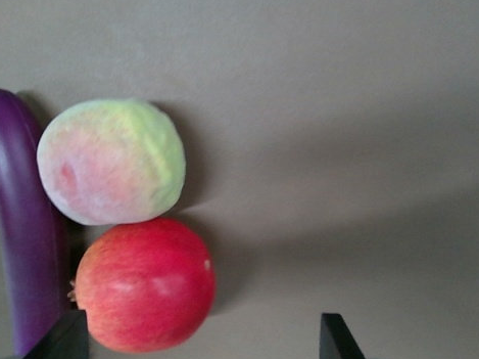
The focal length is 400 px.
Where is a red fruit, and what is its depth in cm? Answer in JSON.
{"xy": [145, 277], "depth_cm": 20.2}
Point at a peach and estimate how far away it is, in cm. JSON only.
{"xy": [111, 159], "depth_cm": 19.2}
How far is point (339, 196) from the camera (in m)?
0.246
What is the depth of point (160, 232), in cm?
22.1
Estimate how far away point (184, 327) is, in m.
0.212
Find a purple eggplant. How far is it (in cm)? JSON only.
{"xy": [32, 225], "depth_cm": 24.2}
